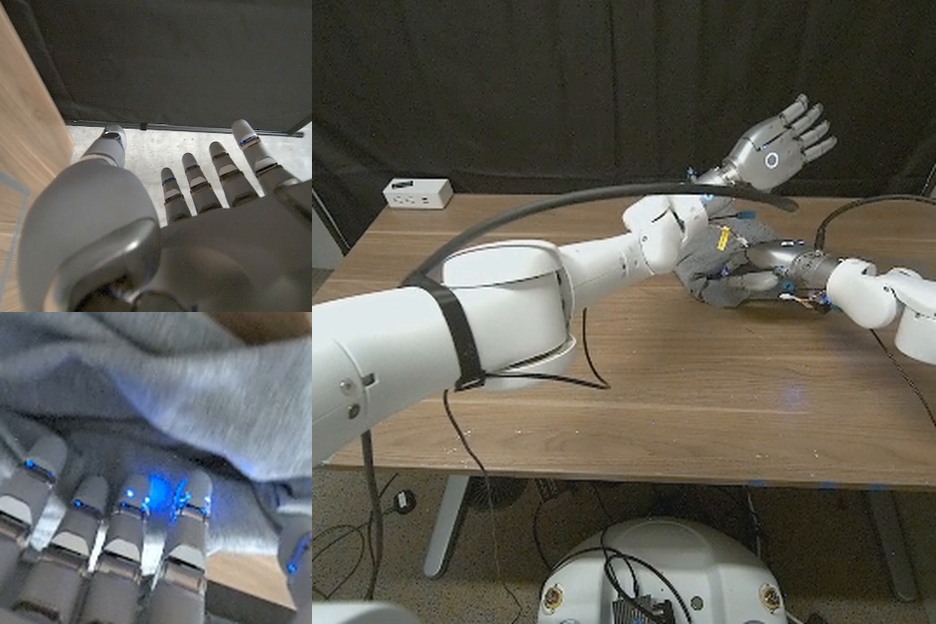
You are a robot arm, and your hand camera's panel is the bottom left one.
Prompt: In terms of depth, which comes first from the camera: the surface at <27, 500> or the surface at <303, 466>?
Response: the surface at <27, 500>

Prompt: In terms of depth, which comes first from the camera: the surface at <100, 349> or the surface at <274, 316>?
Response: the surface at <100, 349>

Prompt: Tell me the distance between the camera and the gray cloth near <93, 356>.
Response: 0.132 meters

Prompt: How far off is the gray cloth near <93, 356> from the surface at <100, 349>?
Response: 0.003 meters

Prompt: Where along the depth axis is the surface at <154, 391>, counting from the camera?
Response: 0.133 meters

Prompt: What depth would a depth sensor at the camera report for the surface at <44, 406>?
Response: 0.146 meters

